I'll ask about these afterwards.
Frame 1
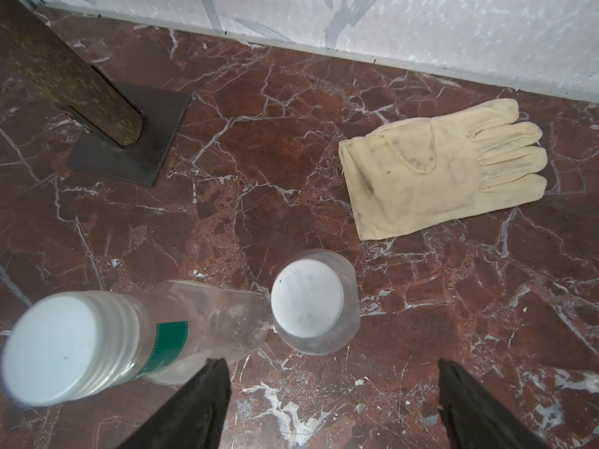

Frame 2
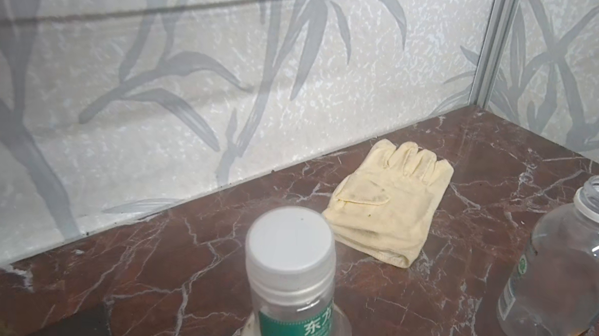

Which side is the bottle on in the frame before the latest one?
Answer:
Left.
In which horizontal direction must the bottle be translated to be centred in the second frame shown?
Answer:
Left.
